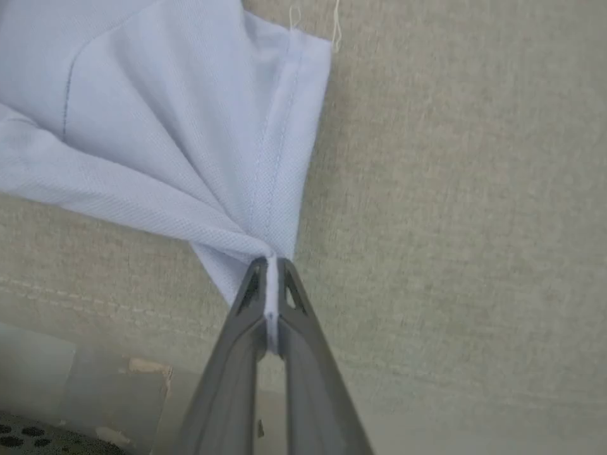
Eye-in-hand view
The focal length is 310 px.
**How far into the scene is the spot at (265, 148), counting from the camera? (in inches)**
Somewhere near 5.6 inches.

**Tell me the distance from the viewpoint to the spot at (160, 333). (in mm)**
It's about 136 millimeters away.

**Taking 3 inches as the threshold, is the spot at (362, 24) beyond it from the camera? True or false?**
true

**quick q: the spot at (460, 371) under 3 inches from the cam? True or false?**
false

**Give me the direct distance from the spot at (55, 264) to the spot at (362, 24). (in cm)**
That's roughly 19.4 centimeters.

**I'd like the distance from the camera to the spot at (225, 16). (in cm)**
Maybe 14.6 centimeters.

